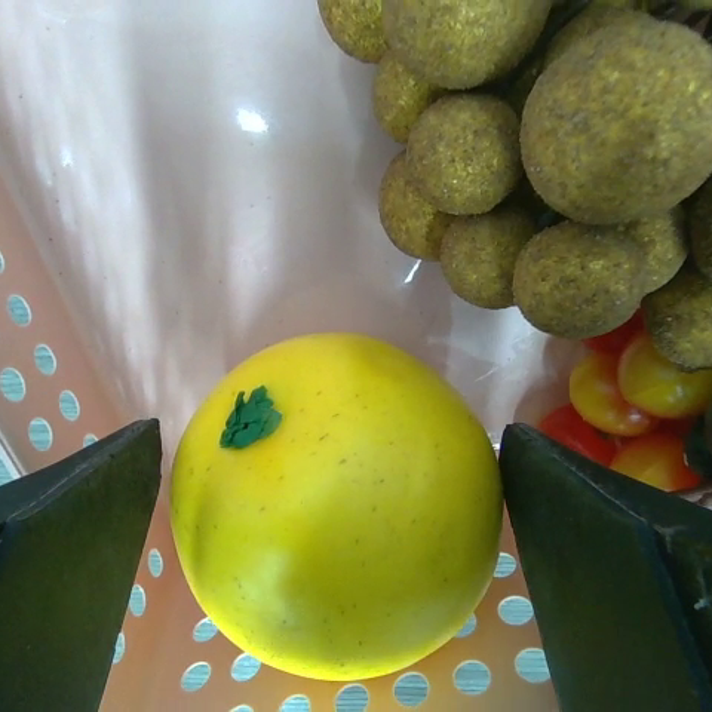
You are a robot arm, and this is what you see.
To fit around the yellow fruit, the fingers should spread 7.2 cm.
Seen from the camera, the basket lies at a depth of 15.8 cm.
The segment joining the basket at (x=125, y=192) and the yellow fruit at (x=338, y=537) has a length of 10.9 cm.
